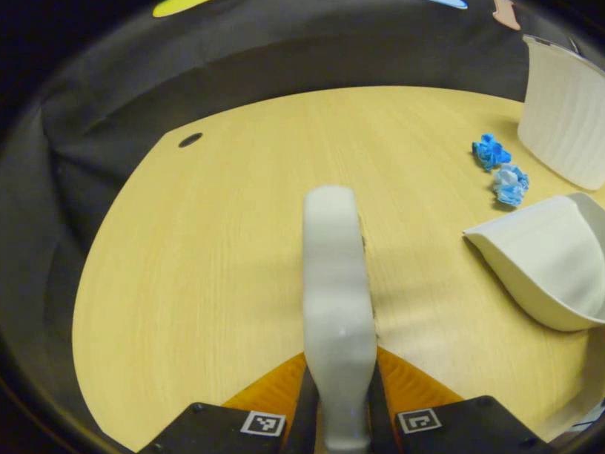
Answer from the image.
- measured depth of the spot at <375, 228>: 0.20 m
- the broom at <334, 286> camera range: 0.11 m
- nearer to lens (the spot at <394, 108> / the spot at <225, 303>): the spot at <225, 303>
